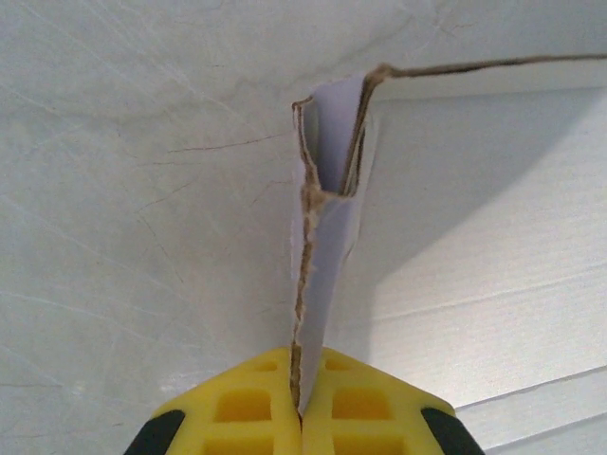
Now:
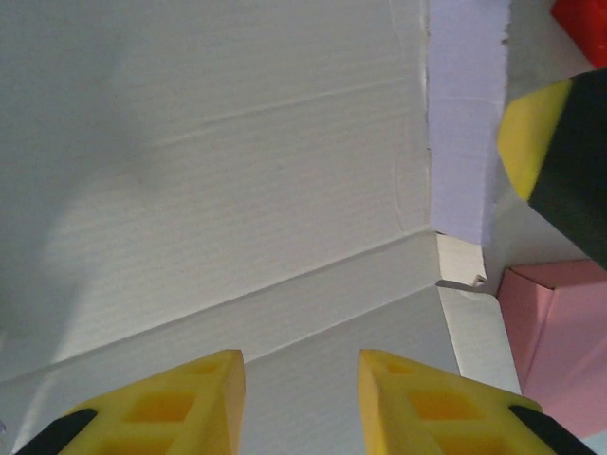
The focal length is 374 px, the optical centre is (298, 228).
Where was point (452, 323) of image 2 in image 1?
out of view
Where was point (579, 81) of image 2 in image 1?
moved
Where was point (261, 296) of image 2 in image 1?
[548, 388]
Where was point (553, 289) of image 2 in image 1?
out of view
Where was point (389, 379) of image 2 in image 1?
on the gripper
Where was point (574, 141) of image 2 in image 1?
out of view
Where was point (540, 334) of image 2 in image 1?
out of view
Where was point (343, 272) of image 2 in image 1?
out of view
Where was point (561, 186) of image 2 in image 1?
out of view
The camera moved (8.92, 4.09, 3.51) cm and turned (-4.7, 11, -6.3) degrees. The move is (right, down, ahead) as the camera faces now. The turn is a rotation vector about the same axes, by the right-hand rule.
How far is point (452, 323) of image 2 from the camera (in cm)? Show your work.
Match in image 1: out of view, so can't triangulate
Estimated depth ≈ 21.6 cm
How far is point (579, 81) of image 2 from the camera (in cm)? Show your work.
Match in image 1: it moved, so can't triangulate
Estimated depth ≈ 9.4 cm
